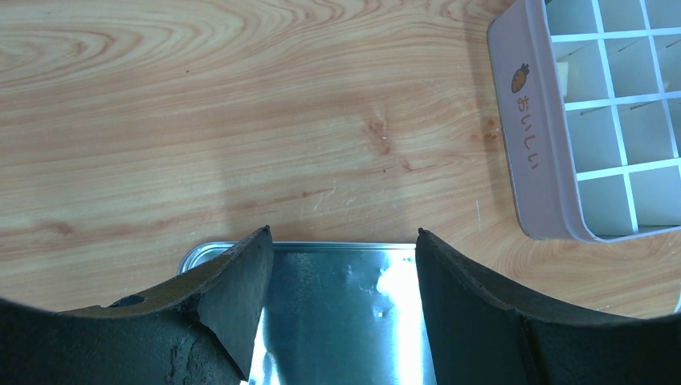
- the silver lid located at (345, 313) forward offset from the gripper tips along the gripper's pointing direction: 0.5 cm
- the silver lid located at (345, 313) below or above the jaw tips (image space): below
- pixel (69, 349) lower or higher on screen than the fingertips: lower
